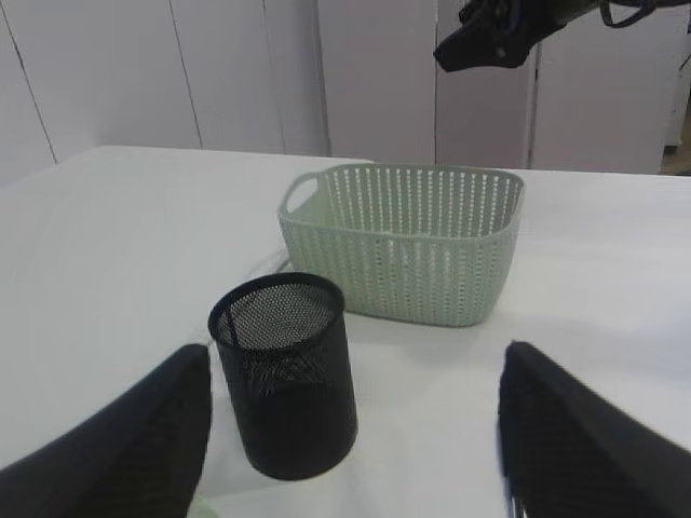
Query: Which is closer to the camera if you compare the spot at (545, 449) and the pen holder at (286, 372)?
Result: the spot at (545, 449)
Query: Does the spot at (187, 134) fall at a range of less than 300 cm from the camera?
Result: yes
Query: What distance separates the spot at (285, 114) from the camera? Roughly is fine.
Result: 171 cm
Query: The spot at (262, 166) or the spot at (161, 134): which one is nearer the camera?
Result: the spot at (262, 166)
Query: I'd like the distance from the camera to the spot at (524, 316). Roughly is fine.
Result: 47 cm
